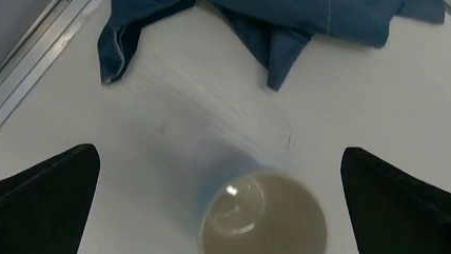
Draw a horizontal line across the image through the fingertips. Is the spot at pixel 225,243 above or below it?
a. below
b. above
a. below

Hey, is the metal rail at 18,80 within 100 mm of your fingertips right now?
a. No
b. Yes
a. No

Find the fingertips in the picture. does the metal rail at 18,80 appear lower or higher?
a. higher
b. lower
a. higher

